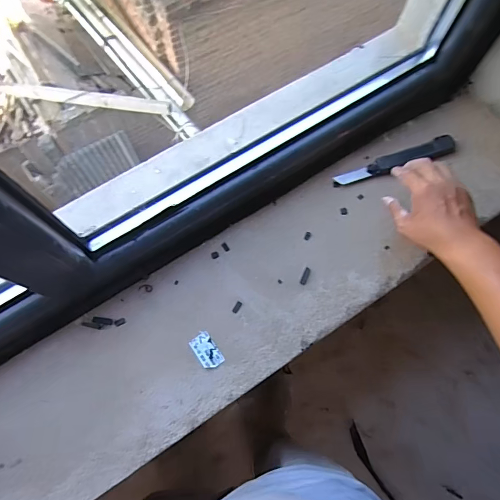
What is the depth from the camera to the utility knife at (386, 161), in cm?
63.1
